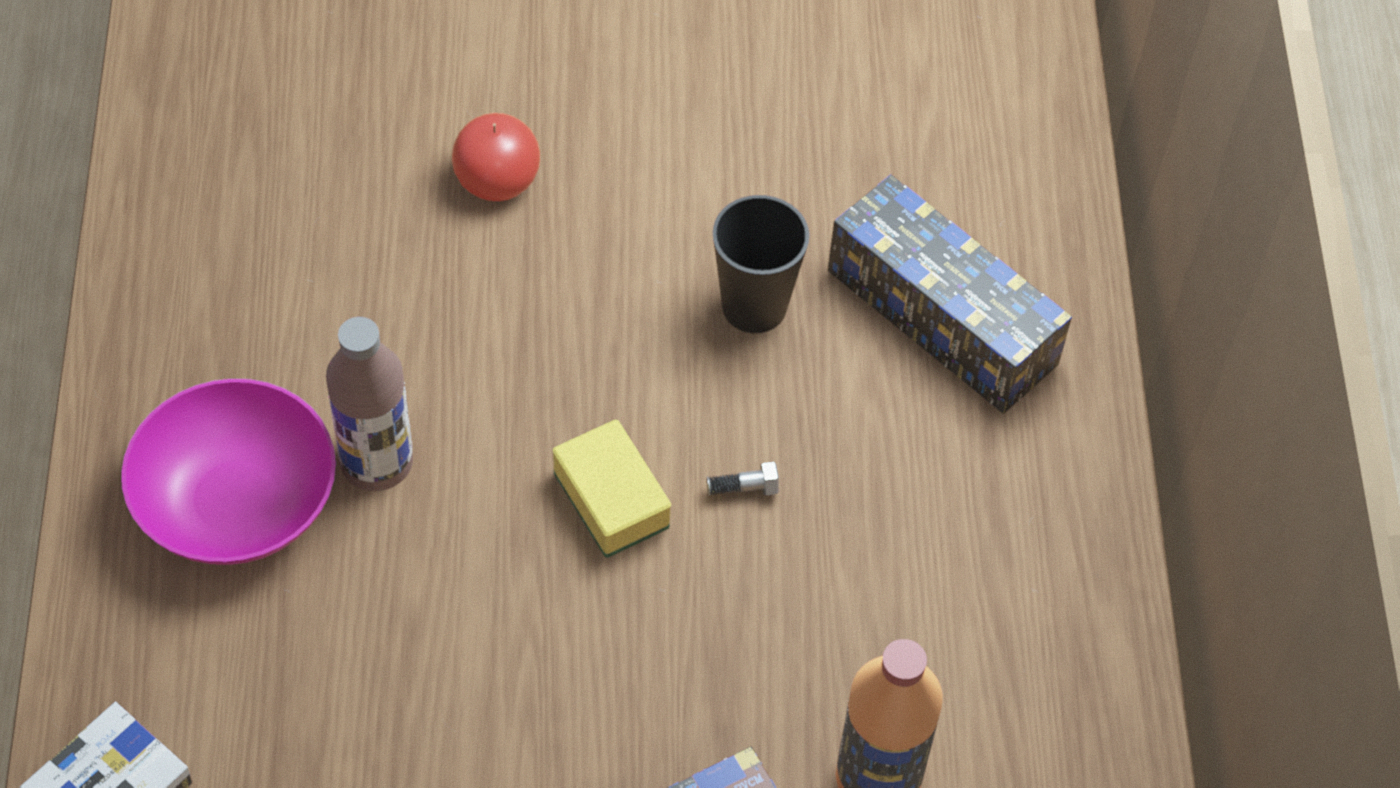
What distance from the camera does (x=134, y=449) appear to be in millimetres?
2025

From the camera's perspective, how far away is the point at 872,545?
2051 mm

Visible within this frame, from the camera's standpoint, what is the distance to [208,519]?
6.692ft

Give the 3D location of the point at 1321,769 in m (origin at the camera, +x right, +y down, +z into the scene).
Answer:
(0.402, 0.243, 1.684)

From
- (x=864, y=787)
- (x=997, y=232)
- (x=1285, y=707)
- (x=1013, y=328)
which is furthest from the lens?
(x=997, y=232)

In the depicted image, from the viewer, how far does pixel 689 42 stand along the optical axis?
7.602 ft

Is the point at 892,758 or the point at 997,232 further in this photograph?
the point at 997,232

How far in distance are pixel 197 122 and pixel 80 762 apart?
615 mm

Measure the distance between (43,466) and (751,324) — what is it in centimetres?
100.3

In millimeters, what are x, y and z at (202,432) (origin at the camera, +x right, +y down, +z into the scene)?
(-395, 31, 2068)

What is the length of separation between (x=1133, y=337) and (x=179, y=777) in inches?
33.54

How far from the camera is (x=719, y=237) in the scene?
2100 millimetres

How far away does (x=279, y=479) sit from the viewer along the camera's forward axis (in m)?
2.061

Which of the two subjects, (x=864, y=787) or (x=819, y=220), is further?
(x=819, y=220)

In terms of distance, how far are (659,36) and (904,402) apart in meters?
0.431

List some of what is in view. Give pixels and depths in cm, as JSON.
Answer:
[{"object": "bolt", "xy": [746, 481], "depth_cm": 205.6}, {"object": "box", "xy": [948, 293], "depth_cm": 209.4}]

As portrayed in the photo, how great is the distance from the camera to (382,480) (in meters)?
2.050

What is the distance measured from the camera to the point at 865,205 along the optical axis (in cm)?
213.8
